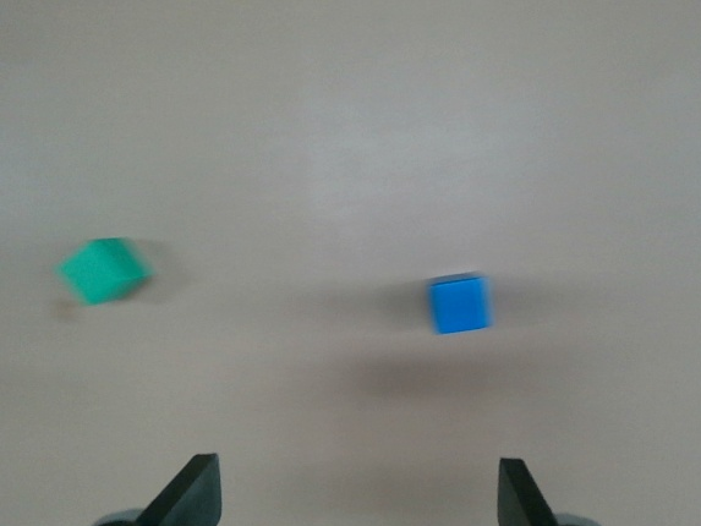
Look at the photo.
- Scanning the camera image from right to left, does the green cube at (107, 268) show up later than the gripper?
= yes
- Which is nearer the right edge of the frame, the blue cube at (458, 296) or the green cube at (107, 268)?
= the blue cube
